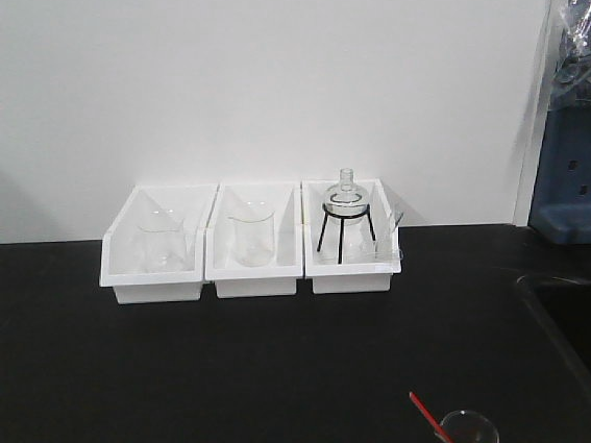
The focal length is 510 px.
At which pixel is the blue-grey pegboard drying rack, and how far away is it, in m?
(575, 201), 1.049 m
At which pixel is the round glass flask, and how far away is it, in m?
(345, 203), 0.875 m
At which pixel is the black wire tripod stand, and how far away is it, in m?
(342, 218), 0.867 m
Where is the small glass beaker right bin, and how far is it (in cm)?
(387, 249), 84.0 cm
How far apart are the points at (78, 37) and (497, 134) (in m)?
0.776
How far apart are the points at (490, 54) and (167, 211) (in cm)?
67.3
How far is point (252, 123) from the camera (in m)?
0.949
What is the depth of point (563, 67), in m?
0.879
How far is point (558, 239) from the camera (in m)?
0.979
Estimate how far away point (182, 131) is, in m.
0.944
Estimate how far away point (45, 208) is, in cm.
98.5
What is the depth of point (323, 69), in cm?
92.0
